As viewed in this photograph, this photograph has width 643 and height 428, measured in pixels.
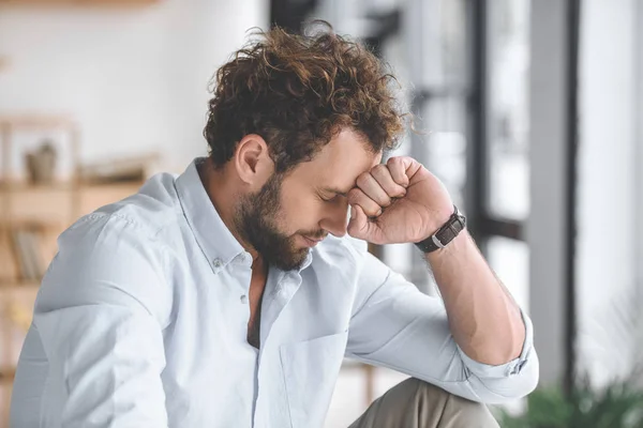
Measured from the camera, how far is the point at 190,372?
156cm

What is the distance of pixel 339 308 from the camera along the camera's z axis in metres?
1.73

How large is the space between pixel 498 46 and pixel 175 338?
9.08 feet

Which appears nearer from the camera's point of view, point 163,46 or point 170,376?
point 170,376

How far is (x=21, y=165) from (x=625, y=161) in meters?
2.90

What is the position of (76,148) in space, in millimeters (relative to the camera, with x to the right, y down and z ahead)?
(-1142, -307, 4414)

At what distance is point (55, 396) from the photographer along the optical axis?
1.34 m

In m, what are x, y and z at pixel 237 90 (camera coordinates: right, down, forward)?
(-0.15, -0.21, 1.64)

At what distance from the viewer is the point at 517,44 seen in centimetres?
367

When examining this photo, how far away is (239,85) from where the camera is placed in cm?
164

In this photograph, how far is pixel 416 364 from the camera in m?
1.74

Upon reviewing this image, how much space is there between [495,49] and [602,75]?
1.39 meters

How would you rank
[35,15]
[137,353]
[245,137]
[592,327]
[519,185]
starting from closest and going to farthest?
1. [137,353]
2. [245,137]
3. [592,327]
4. [519,185]
5. [35,15]

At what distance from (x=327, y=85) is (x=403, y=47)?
333cm

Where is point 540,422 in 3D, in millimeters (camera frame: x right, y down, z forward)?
(429, 408, 1851)

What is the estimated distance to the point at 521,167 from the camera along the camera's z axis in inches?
146

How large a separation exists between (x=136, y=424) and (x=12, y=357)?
3433mm

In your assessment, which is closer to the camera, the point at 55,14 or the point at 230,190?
the point at 230,190

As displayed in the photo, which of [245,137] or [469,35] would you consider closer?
[245,137]

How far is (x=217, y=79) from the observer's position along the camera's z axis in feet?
5.59

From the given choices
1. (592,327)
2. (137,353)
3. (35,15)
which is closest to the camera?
(137,353)

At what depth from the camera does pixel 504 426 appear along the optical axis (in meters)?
1.81

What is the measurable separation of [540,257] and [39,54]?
2723 millimetres
